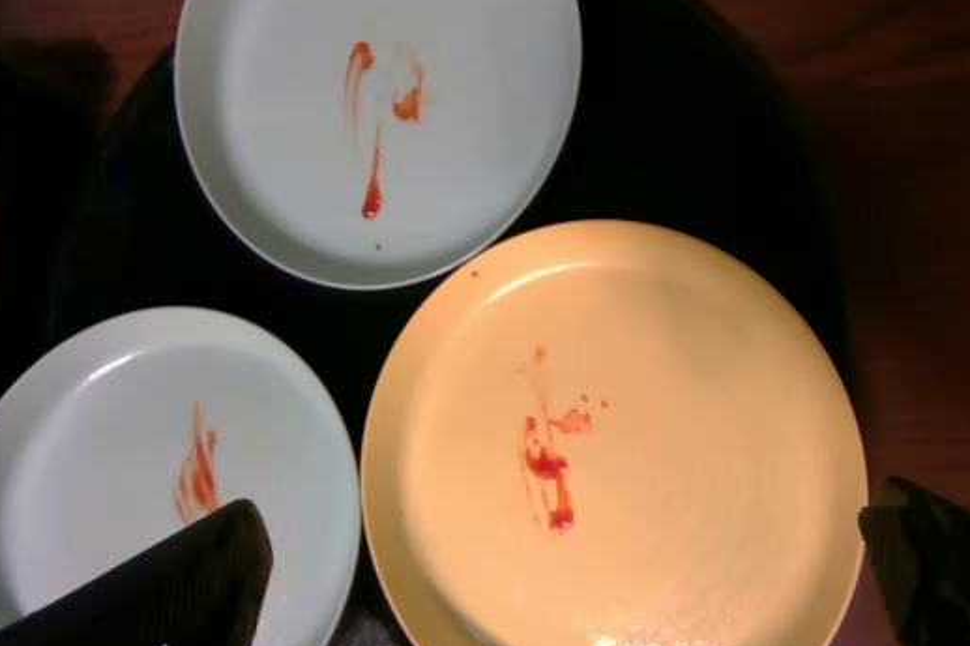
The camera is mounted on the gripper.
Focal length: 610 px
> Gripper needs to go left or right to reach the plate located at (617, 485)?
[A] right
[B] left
A
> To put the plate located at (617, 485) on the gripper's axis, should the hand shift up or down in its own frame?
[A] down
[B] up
A
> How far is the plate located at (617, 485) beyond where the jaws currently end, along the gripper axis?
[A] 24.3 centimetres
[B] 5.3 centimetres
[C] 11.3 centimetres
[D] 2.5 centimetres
C
